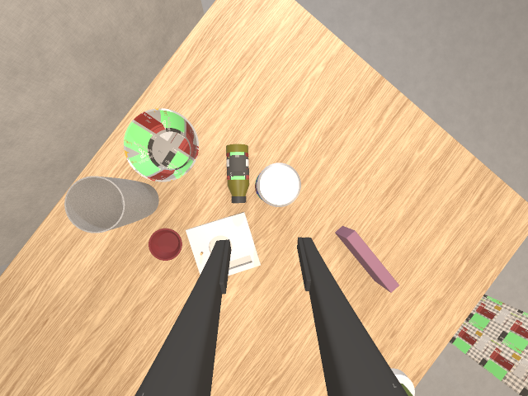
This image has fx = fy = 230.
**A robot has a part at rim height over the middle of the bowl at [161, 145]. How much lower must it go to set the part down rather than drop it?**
5.2 cm

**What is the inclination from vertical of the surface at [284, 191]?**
90°

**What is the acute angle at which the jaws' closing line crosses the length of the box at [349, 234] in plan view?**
52°

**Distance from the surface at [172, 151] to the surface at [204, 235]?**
18.3 cm

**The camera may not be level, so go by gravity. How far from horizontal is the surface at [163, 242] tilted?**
0°

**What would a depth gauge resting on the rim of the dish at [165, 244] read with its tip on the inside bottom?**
1.6 cm

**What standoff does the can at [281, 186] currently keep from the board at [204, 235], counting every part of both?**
4.3 cm

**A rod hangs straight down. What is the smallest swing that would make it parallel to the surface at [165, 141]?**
90°

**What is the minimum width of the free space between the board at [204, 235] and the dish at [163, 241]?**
1.2 cm

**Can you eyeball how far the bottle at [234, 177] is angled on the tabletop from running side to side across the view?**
88°

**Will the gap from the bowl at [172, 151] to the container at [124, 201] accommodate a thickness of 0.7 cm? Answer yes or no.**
yes

